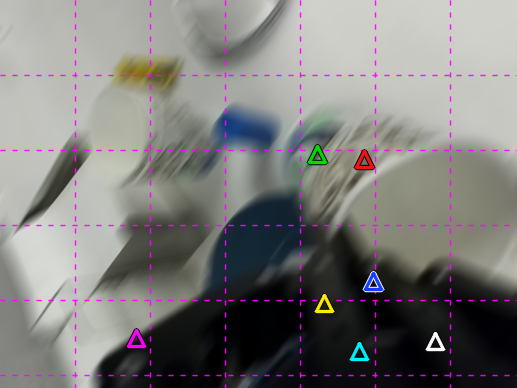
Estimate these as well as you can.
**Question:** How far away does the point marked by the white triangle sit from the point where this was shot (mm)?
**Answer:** 86

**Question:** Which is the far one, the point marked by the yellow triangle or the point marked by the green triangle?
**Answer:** point marked by the green triangle

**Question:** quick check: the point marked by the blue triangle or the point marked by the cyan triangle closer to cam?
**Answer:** point marked by the cyan triangle

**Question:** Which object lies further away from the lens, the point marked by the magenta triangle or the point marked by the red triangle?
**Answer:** point marked by the red triangle

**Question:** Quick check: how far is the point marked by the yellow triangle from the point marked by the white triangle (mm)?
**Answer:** 25

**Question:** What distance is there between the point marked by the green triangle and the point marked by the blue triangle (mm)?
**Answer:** 92

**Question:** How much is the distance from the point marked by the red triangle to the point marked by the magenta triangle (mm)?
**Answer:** 108

